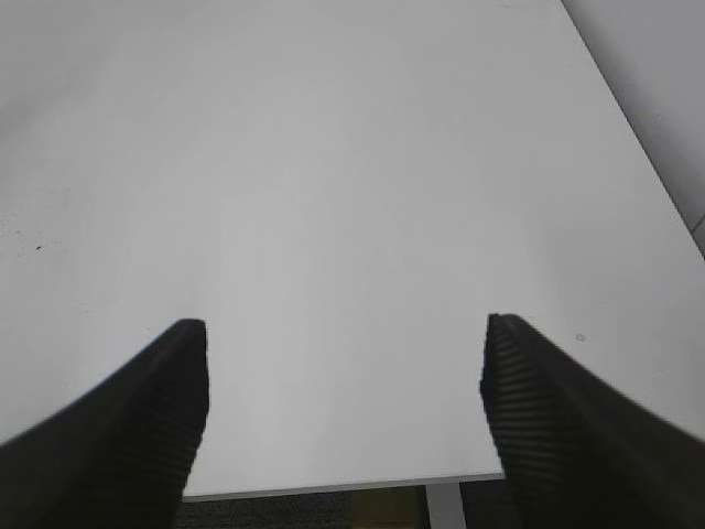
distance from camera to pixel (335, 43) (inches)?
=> Somewhere near 22.6 inches.
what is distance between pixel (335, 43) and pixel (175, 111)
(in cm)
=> roughly 18.4 centimetres
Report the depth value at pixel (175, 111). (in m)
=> It's about 0.507 metres away.
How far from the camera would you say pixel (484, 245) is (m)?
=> The camera is 0.420 metres from pixel (484, 245).
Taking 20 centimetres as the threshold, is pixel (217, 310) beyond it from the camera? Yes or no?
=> Yes
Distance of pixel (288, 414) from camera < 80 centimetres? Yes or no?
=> Yes
